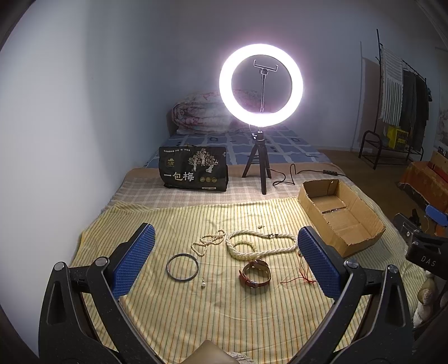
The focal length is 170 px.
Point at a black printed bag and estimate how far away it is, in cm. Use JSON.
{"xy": [192, 167], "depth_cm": 56.3}
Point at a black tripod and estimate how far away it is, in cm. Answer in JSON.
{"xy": [260, 147], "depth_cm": 55.2}
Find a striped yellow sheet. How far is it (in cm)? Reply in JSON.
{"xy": [171, 303], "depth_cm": 24.8}
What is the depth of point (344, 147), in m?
1.866
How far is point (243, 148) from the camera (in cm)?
98.4
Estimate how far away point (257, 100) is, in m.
1.161
